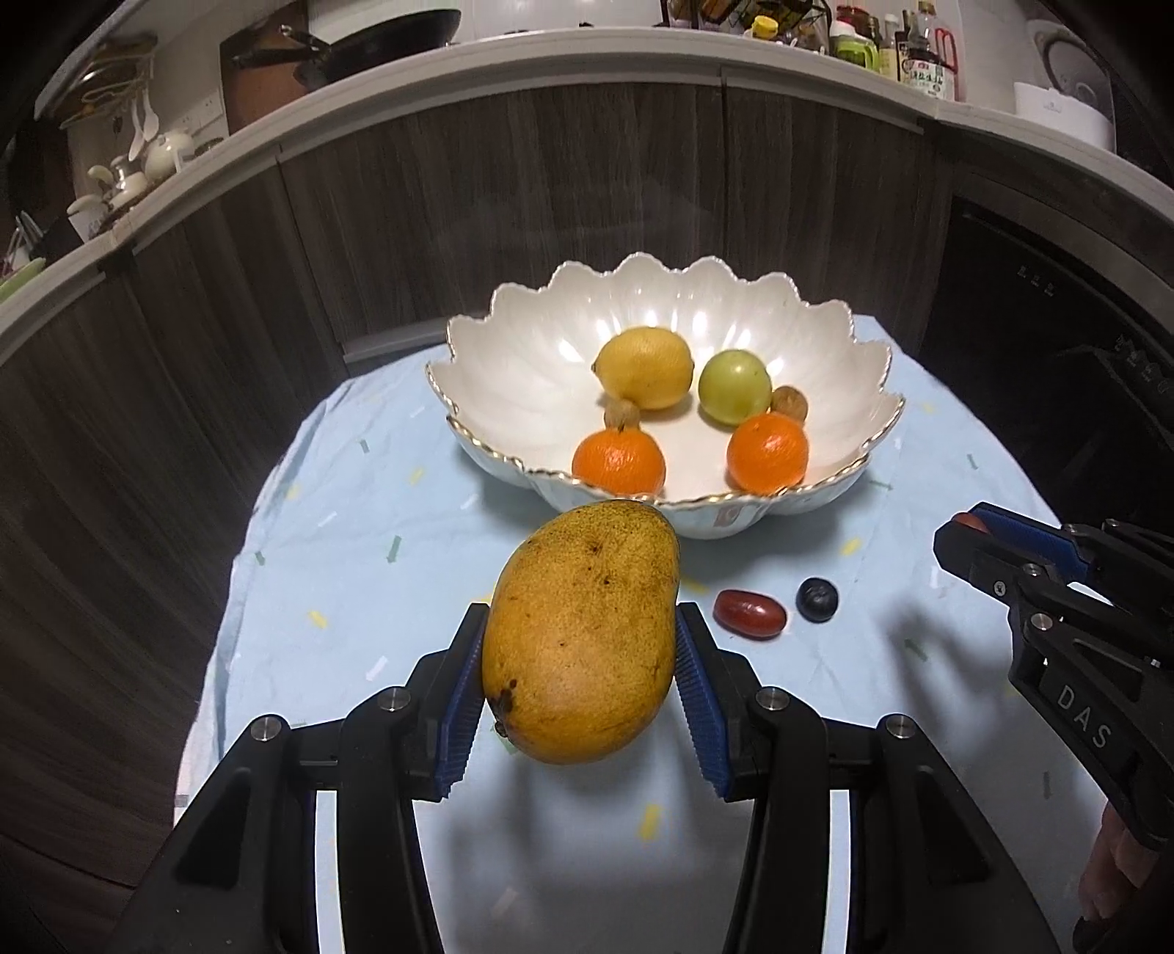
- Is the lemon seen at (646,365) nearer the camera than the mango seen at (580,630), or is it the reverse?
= mango
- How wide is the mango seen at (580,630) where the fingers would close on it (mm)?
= 44
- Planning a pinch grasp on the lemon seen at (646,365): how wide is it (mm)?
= 60
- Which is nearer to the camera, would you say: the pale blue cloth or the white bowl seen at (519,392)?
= pale blue cloth
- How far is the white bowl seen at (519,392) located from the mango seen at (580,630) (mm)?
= 240
